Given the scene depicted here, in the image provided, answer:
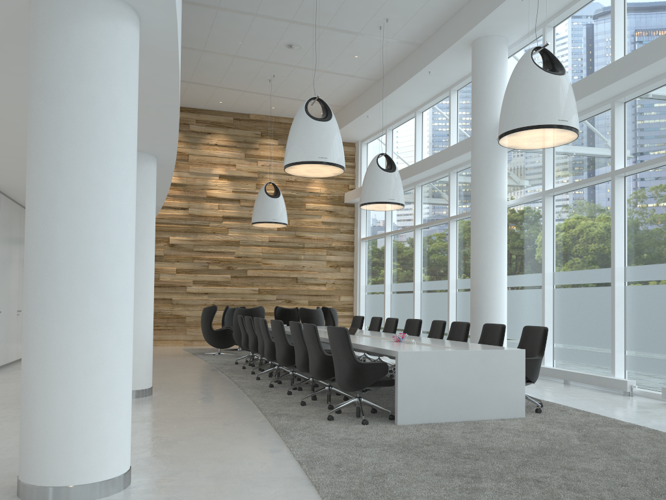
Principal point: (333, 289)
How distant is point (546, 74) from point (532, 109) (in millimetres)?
421

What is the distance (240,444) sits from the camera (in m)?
4.87

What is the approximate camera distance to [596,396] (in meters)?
7.76

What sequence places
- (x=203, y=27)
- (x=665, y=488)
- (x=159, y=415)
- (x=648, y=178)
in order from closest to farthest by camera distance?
(x=665, y=488) < (x=159, y=415) < (x=648, y=178) < (x=203, y=27)

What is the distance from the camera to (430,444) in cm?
491

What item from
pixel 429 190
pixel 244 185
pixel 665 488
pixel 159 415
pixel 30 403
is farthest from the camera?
pixel 244 185

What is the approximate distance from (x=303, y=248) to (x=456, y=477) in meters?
13.5

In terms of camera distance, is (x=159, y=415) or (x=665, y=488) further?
(x=159, y=415)

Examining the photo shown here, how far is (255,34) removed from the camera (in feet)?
38.7

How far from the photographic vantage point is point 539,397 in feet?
25.1

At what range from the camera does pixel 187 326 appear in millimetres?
16091

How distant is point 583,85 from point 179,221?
11.1 meters

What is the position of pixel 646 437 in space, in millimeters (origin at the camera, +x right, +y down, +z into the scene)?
(2884, 1351, 5301)

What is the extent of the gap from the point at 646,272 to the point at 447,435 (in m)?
4.58

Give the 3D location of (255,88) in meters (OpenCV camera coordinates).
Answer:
(-1.97, -5.15, 14.73)

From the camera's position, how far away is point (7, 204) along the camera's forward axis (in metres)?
10.4

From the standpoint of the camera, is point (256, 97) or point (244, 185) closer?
point (256, 97)

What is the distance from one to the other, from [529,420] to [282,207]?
29.5 ft

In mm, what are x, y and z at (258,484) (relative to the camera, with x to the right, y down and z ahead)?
(-491, 1284, 3806)

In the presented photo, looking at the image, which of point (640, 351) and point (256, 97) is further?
point (256, 97)

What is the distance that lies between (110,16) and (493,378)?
4736mm

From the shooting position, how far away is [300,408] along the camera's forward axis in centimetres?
654

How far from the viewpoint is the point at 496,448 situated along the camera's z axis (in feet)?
15.8
